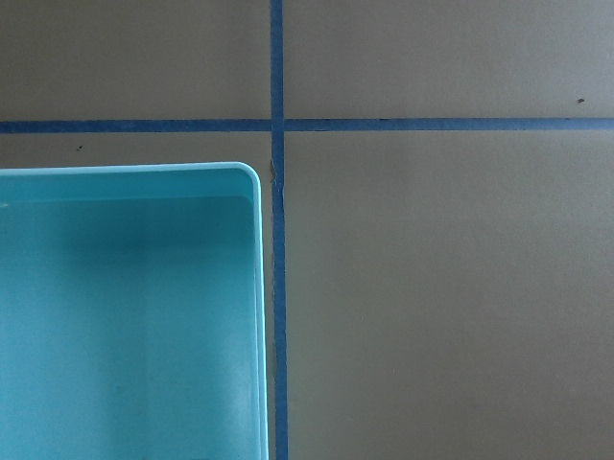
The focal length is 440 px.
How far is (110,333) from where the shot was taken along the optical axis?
35.7 cm

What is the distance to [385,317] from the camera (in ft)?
1.214

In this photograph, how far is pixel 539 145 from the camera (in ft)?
1.241

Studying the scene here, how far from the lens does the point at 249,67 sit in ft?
1.202

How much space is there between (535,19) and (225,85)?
0.887 ft

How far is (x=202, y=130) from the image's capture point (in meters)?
0.364

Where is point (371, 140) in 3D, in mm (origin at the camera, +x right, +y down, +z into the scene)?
(53, -74, 371)

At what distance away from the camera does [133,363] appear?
0.357m

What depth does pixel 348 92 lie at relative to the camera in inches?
14.58

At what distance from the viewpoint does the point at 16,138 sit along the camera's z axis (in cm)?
35.6

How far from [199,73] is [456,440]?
373 millimetres

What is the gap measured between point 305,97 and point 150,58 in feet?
0.428

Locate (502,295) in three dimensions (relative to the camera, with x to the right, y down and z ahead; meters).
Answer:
(0.164, 0.057, 0.375)

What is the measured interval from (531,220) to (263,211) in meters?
0.228

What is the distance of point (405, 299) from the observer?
1.217 ft

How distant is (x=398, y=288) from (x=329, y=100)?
168 millimetres

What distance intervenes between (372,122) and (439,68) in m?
0.074

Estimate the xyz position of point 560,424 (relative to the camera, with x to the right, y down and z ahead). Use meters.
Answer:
(0.215, 0.167, 0.376)
